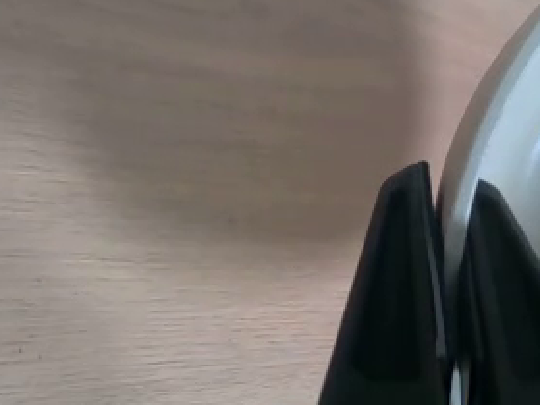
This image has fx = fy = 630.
Quick one: depth of the point at x=170, y=147 (inches)? Digits only.
=> 7.1
closest to cam between the point at x=66, y=211 and the point at x=257, y=340?
=> point at x=66, y=211
So how far away from us is the point at x=324, y=85 in this picture (inches)? Digits only.
=> 7.4
how far away is the point at x=247, y=43 from the camera in this shot
[inches] Digits only.
=> 7.0
which one closer to camera, the point at x=371, y=105 or the point at x=37, y=103?
=> point at x=37, y=103
